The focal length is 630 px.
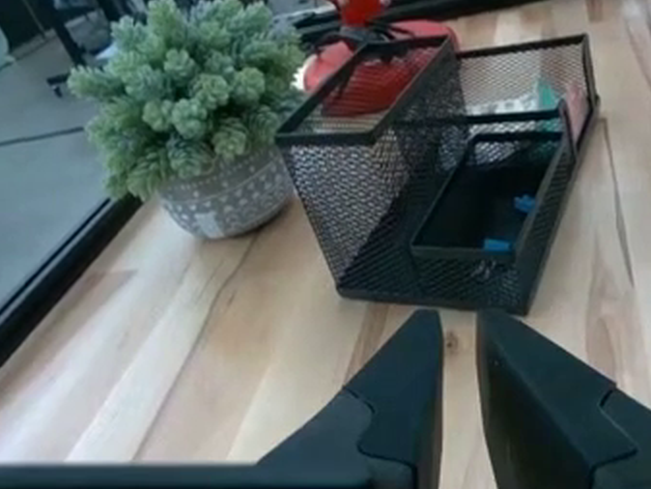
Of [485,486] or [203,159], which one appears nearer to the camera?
[485,486]

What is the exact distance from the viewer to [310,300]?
358 mm

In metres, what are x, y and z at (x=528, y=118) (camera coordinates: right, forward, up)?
(0.116, 0.345, 0.072)

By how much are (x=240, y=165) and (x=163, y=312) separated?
0.101 metres

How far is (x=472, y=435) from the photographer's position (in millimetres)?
250

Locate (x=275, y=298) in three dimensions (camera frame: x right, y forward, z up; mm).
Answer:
(-28, 370, -31)

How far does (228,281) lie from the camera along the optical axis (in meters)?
0.401

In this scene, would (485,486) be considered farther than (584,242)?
No

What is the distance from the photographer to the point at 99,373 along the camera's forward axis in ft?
1.208

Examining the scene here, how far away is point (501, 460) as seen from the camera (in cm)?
8.6

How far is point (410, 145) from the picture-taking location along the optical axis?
312 mm

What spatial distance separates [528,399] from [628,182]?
1.045 ft

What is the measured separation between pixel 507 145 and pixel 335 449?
0.335 metres

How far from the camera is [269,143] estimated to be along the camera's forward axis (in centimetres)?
40.9

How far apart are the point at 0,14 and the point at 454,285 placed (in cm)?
492.3

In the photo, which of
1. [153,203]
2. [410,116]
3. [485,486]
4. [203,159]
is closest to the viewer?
[485,486]

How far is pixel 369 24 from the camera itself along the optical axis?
0.577 m

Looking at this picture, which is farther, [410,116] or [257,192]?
[257,192]

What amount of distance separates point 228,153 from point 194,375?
0.410ft

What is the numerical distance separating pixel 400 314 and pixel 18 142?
3.740 metres

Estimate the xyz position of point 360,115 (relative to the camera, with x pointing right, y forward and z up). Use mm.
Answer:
(20, 345, 72)

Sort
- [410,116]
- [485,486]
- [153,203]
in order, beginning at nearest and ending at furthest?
1. [485,486]
2. [410,116]
3. [153,203]

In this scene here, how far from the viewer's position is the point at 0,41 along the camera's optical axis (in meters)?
4.438
